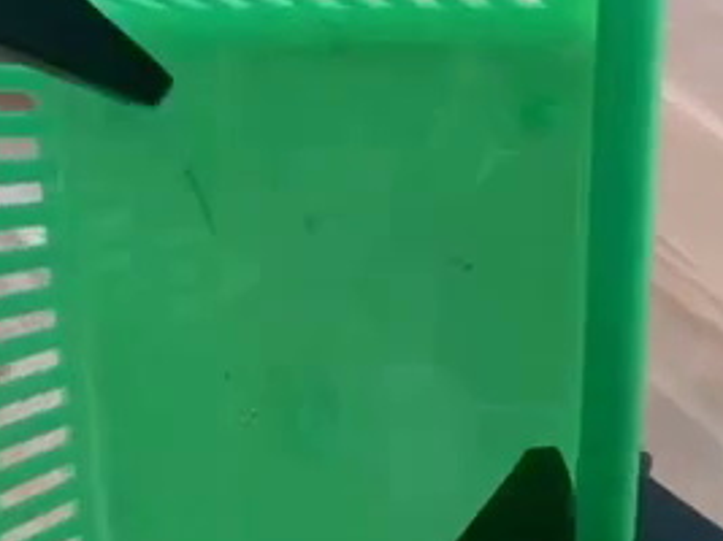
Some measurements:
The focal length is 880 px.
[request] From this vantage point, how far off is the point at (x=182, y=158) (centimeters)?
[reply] I'd say 16.3 cm.
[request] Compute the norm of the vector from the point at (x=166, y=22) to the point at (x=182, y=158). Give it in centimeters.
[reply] ~2.3 cm
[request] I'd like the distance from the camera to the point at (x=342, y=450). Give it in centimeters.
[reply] 16.2 cm from the camera.
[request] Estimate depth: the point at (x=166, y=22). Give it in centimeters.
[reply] I'd estimate 15.9 cm.
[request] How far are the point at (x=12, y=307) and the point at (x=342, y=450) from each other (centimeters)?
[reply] Roughly 6.4 cm.
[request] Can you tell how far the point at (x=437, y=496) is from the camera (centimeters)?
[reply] About 15.7 cm from the camera.
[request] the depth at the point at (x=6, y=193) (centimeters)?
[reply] That's 16.5 cm.
